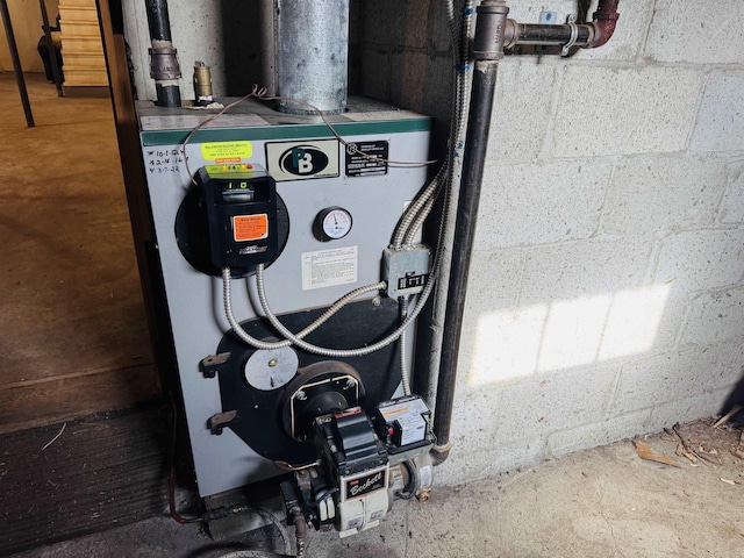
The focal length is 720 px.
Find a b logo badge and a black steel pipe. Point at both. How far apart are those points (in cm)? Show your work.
B logo badge: at (303, 161), depth: about 152.0 cm
Black steel pipe: at (549, 34), depth: about 152.5 cm
Offset across the image: about 58.7 cm
Depth offset = 152.5 - 152.0 = 0.5 cm
Straight-line distance = sqrt(offset across the image^2 + depth offset^2) = sqrt(58.7^2 + 0.5^2) = 58.7 cm
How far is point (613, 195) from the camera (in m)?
1.86
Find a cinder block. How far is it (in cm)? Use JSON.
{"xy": [624, 111], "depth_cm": 175.9}
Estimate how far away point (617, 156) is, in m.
1.81
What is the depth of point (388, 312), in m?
1.77
